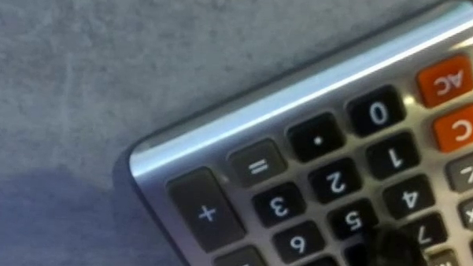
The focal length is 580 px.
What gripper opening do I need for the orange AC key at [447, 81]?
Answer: 1.4 cm.
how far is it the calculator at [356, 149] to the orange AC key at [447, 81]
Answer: 2.9 cm.
